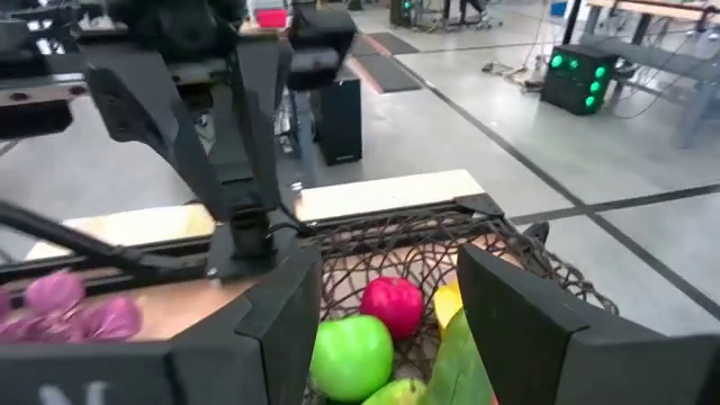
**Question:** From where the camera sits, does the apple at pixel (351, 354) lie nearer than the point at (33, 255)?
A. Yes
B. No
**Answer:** A

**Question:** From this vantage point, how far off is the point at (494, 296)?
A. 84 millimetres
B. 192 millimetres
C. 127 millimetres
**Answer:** A

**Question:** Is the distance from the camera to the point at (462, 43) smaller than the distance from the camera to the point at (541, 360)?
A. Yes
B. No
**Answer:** B

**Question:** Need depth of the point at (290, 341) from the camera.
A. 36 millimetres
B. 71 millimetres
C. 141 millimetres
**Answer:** B

